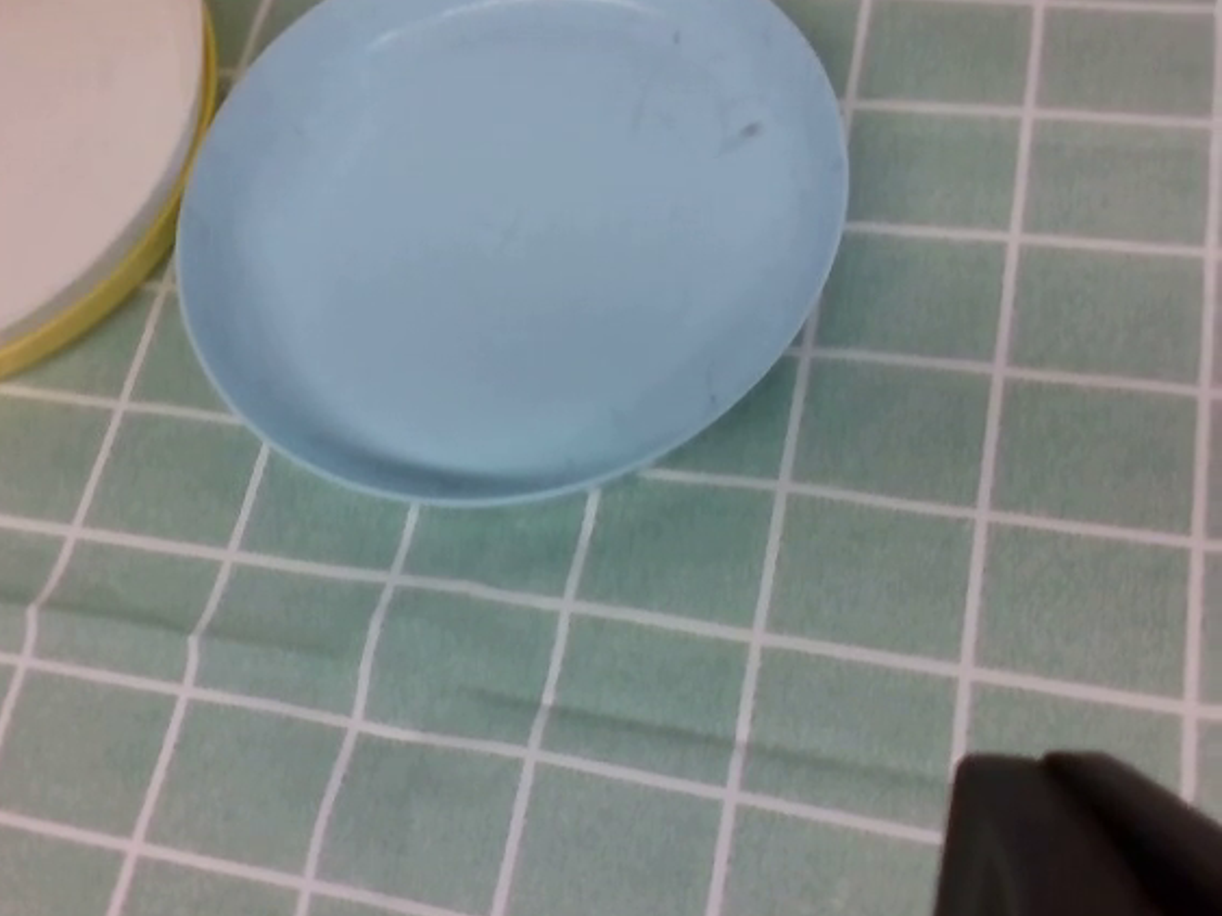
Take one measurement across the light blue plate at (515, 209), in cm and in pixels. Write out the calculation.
Real size ≈ 19.3 cm
Edge pixels: (181, 227), (841, 227)
Apparent size = 841 - 181 = 660 px
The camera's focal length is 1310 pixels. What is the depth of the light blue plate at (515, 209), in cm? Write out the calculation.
Distance from the camera = focal length · real size / apparent size = 1310 · 19.3 / 660 = 38.3 cm
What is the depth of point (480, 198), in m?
0.397
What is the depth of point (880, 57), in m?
0.388
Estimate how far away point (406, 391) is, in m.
0.377
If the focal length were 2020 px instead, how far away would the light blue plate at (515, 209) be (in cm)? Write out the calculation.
Distance from the camera = focal length · real size / apparent size = 2020 · 19.3 / 660 = 59.1 cm
